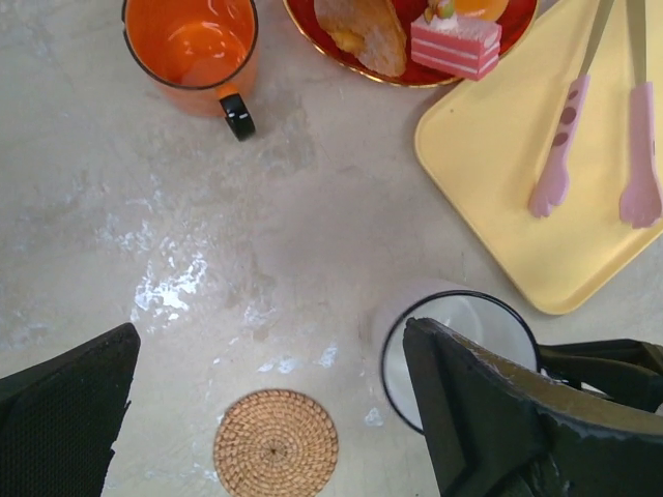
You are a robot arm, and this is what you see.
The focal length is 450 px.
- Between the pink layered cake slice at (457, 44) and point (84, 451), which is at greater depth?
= pink layered cake slice at (457, 44)
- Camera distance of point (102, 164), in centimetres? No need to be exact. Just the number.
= 36
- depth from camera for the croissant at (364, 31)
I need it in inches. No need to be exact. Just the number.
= 14
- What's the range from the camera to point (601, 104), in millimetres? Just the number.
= 419
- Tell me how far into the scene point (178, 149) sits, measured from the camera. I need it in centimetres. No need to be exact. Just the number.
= 37
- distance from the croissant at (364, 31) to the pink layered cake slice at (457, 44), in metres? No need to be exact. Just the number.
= 0.07
